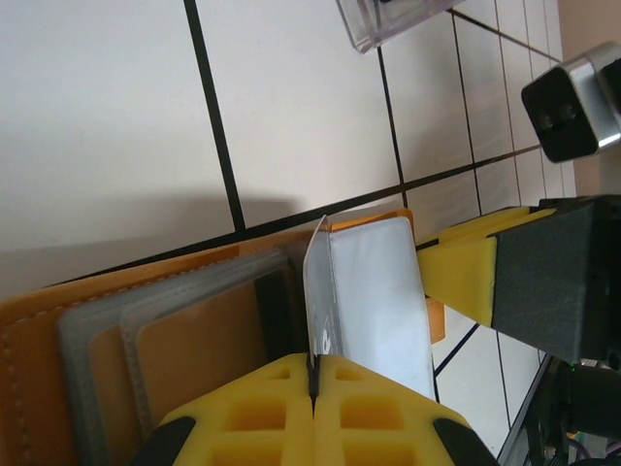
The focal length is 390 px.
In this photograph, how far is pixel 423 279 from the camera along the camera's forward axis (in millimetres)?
169

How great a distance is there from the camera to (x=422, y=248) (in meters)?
0.180

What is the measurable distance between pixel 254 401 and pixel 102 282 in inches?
1.51

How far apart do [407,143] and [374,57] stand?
0.144 ft

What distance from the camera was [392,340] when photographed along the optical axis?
149 millimetres

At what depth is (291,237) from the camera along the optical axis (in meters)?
0.121

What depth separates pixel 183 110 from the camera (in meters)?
0.104

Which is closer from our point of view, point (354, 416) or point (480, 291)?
point (354, 416)

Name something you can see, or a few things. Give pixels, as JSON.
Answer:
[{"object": "black credit card", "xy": [320, 291]}]

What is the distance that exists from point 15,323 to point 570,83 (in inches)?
8.16

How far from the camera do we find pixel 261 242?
0.112 meters

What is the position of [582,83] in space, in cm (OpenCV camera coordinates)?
(11.5, -6.4, 15.9)

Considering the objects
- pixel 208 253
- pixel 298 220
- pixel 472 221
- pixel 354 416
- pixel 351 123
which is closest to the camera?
pixel 354 416

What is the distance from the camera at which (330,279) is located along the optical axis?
0.421ft

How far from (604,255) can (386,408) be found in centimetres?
12.1

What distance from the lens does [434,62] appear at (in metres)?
0.221

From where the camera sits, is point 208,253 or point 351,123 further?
point 351,123

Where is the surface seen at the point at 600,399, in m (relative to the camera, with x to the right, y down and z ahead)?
(0.264, 0.149, 0.344)
